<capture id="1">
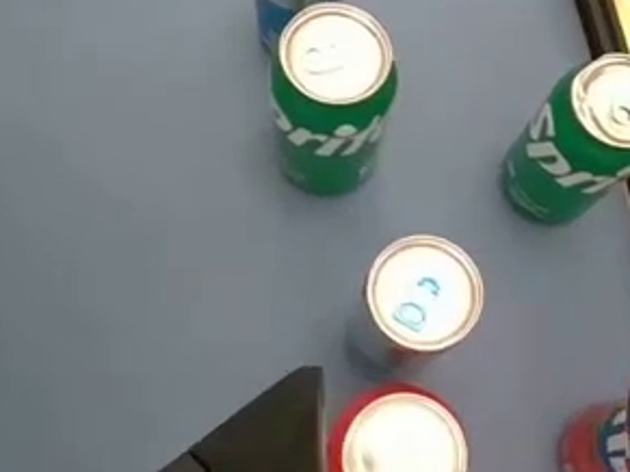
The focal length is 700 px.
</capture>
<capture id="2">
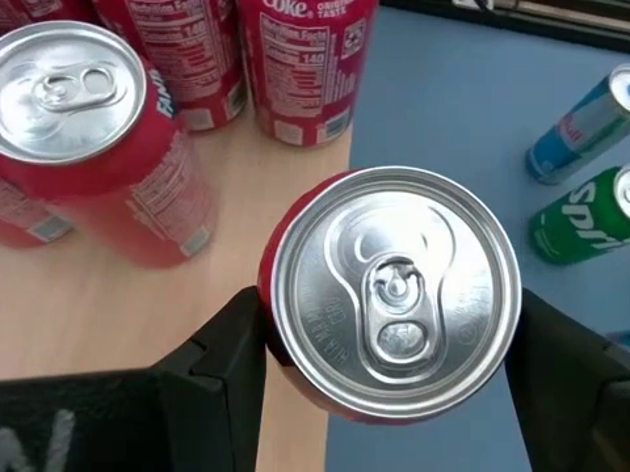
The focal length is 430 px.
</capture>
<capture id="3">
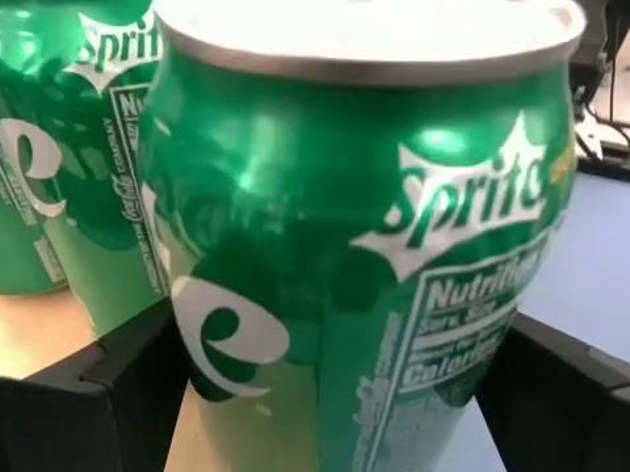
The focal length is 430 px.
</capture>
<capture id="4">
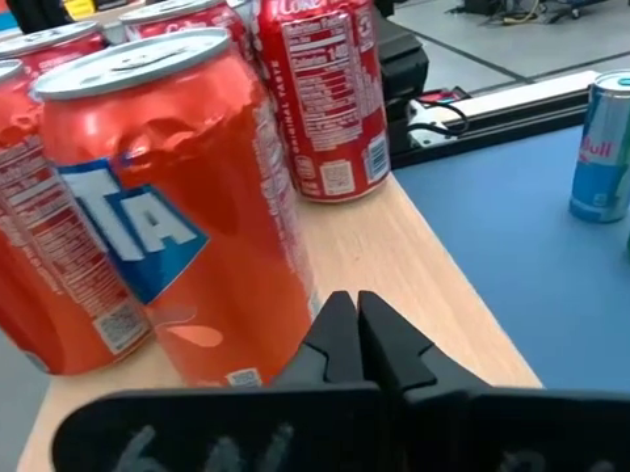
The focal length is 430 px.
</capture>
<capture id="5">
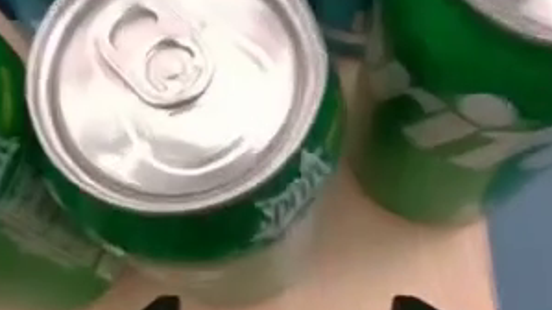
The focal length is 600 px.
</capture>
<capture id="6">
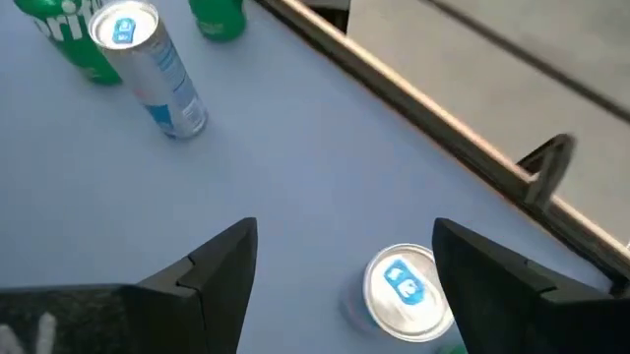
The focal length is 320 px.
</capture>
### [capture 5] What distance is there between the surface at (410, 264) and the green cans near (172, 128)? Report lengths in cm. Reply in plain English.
The 3D distance between the surface at (410, 264) and the green cans near (172, 128) comes to 13.9 centimeters.

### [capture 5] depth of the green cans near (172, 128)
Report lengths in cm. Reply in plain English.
The green cans near (172, 128) is at a depth of 10.9 centimeters.

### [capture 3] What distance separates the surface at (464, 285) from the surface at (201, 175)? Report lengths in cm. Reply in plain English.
Straight-line distance, the surface at (464, 285) to the surface at (201, 175): 4.2 centimeters.

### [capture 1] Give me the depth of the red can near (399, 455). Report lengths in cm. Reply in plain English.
The red can near (399, 455) is at a depth of 28.3 centimeters.

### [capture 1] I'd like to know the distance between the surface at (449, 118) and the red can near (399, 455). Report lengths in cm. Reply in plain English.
The direct distance between the surface at (449, 118) and the red can near (399, 455) works out to 26.5 centimeters.

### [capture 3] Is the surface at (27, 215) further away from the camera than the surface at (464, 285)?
Yes

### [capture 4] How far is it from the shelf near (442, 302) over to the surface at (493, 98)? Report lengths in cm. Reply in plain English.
distance from the shelf near (442, 302) to the surface at (493, 98) is roughly 62.1 centimeters

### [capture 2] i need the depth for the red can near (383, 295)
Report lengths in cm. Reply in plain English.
The red can near (383, 295) appears at a camera distance of 9.1 centimeters.

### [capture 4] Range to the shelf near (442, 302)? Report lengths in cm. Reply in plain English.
The shelf near (442, 302) sits 18.5 centimeters from the camera.

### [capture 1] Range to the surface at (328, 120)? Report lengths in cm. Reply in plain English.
From where the picture was taken, the surface at (328, 120) is about 35.2 centimeters away.

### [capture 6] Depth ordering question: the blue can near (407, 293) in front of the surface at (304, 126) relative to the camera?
Yes

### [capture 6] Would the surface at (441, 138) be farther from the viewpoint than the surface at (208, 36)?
No

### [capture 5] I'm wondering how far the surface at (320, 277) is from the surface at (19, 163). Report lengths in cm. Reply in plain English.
Straight-line distance, the surface at (19, 163) to the surface at (320, 277): 12.9 centimeters.

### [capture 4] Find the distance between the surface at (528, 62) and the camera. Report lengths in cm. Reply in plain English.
Relative to the camera, the surface at (528, 62) sits at a depth of 322.2 centimeters.

